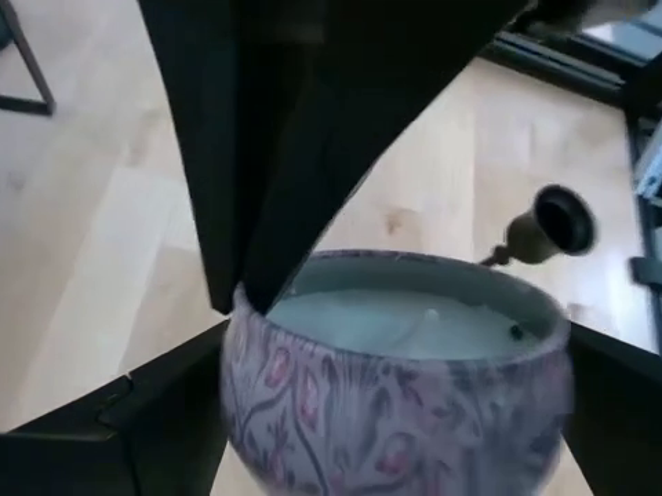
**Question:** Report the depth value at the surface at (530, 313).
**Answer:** About 10.4 centimetres

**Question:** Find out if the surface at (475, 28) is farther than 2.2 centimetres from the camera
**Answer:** Yes

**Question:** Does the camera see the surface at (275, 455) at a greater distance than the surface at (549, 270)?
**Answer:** No

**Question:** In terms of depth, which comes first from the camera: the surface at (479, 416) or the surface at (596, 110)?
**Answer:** The surface at (479, 416)

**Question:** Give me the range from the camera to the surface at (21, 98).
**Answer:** About 31.8 centimetres

